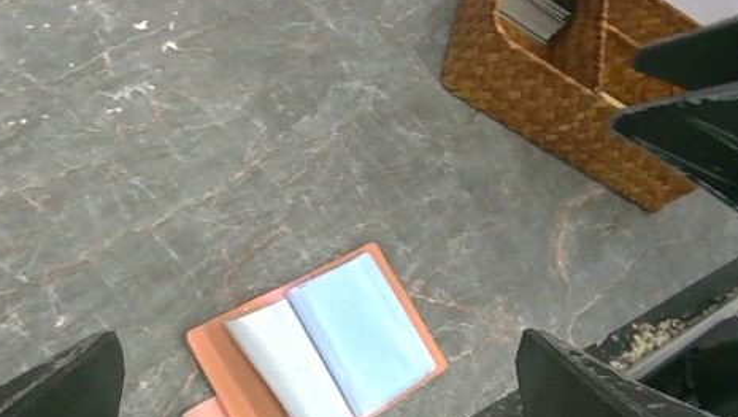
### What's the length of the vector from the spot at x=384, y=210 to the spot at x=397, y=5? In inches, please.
8.4

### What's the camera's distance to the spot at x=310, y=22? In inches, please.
22.6

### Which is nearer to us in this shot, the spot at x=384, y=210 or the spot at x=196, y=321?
spot at x=196, y=321

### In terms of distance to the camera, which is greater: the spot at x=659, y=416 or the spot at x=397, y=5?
spot at x=397, y=5

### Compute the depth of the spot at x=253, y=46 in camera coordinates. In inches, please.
21.0

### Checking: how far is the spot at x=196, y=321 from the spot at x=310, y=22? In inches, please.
10.9

